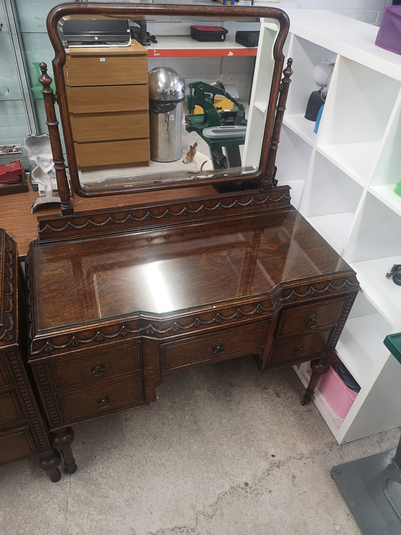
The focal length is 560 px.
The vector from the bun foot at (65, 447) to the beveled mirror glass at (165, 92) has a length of 1.32 m.
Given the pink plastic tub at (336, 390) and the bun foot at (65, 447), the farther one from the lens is the pink plastic tub.
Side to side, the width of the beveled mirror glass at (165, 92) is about 0.77 m.
